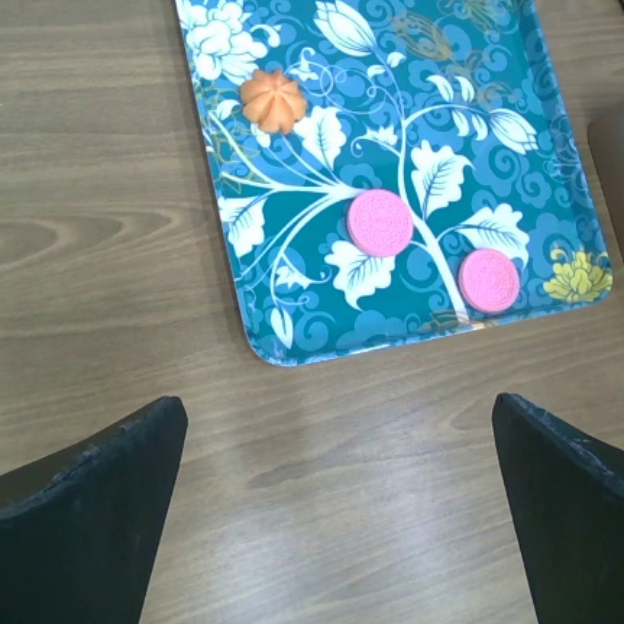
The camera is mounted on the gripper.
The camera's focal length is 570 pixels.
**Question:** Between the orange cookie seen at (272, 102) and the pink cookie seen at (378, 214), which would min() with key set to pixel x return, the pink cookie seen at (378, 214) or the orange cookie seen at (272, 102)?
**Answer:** the orange cookie

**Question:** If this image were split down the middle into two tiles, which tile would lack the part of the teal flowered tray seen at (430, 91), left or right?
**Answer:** left

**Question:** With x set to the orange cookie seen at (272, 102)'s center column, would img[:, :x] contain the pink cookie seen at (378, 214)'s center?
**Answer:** no

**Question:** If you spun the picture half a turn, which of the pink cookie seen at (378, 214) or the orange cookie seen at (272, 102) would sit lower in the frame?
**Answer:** the orange cookie

